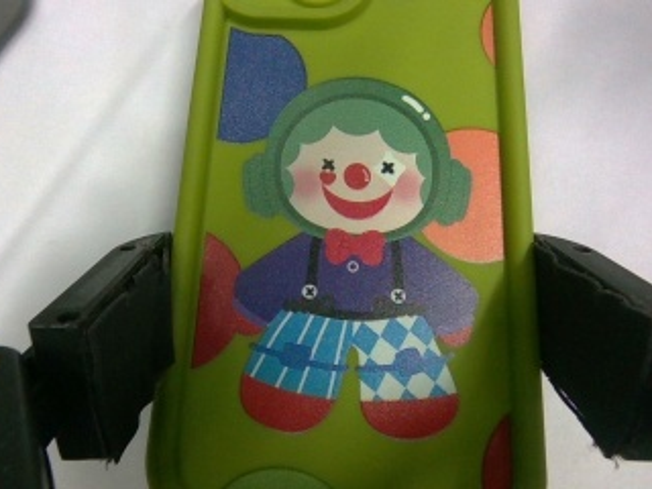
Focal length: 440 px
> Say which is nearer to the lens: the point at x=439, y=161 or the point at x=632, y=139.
the point at x=439, y=161
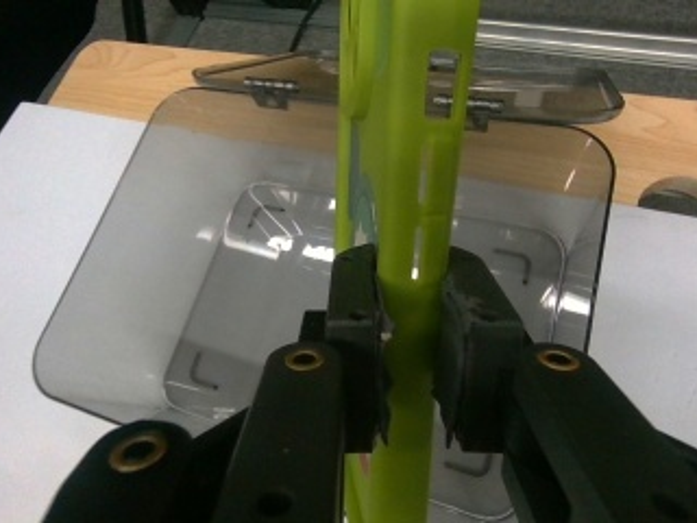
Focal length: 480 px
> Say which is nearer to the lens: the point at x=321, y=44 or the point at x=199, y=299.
the point at x=199, y=299
